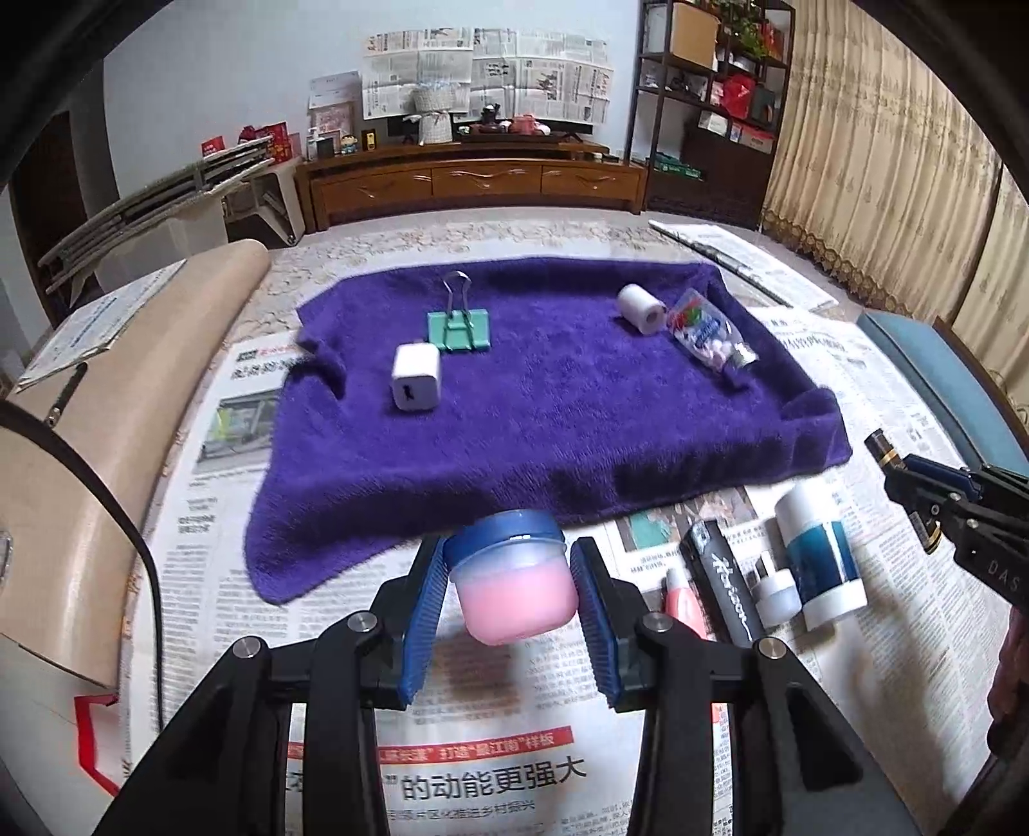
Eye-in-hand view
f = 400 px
Do you know how wide the white charger near (417, 378) is?
about 1.1 in
The white charger near (417, 378) — depth?
about 8.3 in
